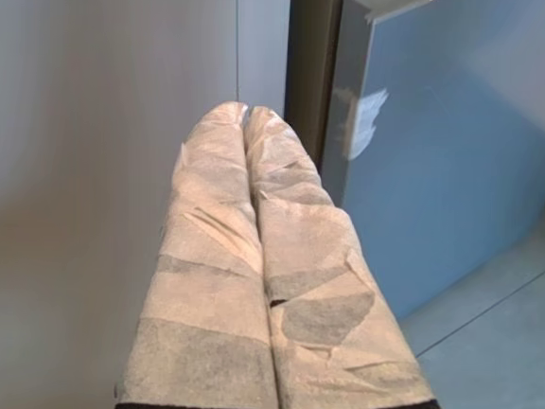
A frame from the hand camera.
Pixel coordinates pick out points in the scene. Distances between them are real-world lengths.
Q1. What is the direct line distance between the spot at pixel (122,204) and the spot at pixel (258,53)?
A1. 23.2 centimeters

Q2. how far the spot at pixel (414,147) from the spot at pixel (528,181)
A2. 45.6 centimeters

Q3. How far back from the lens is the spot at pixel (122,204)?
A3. 70.9 centimeters

